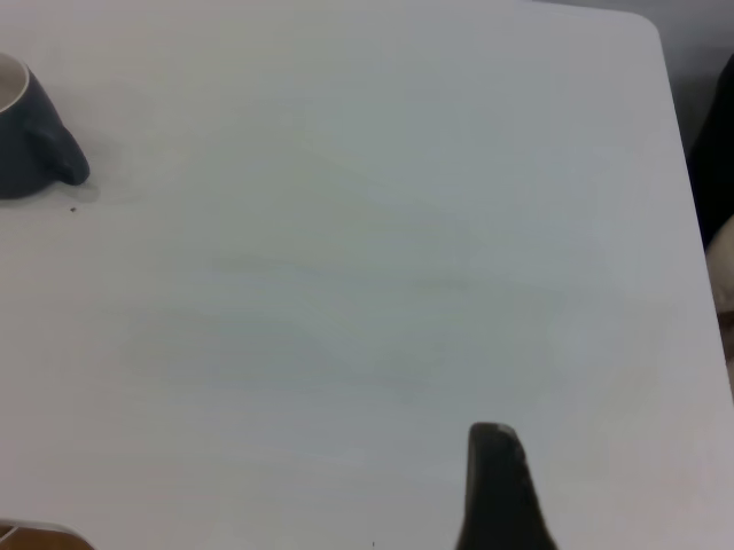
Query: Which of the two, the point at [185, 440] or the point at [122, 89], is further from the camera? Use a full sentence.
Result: Depth comparison of the point at [185, 440] and the point at [122, 89]: the farther is the point at [122, 89].
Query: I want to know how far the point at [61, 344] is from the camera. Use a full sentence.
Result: In camera coordinates, the point at [61, 344] has a depth of 500 millimetres.
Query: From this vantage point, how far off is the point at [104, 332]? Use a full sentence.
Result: The camera is separated from the point at [104, 332] by 507 millimetres.
